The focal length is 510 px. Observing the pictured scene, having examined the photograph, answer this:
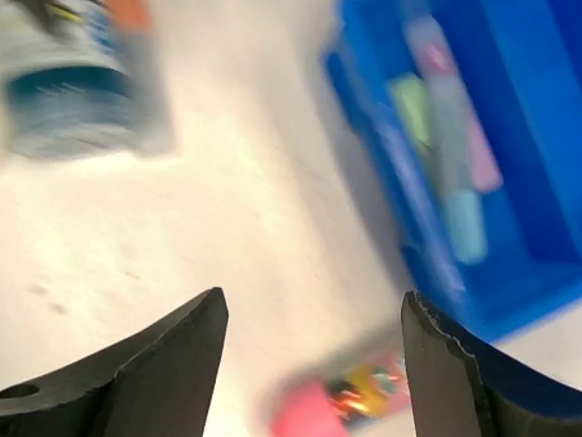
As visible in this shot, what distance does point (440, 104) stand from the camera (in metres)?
0.312

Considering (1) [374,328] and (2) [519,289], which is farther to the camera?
(1) [374,328]

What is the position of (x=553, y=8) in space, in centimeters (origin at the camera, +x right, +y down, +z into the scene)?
(18.3, -14.7, 34.3)

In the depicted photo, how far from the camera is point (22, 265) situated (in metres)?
0.314

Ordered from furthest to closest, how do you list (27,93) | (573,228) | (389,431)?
(389,431)
(573,228)
(27,93)

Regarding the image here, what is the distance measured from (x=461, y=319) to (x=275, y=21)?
0.723 ft

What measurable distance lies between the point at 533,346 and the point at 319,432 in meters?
0.166

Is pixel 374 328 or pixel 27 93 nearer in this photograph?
pixel 27 93

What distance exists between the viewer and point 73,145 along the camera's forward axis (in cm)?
28.2

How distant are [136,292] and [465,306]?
197 mm

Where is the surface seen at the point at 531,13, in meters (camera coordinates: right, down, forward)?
(0.167, -0.143, 0.343)

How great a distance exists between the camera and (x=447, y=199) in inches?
11.95

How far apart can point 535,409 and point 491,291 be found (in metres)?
0.280

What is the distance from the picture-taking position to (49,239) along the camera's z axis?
316 millimetres

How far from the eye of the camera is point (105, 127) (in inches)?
10.48

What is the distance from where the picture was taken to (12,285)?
31.3cm

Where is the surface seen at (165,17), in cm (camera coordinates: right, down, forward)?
(-7.8, -12.6, 32.9)

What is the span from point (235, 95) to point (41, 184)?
13.0 cm

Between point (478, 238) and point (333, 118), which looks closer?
point (478, 238)

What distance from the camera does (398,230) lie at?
0.331m

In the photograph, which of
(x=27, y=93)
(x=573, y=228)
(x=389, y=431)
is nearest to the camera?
(x=27, y=93)

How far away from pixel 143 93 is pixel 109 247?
0.098m

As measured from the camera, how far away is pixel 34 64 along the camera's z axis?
261mm
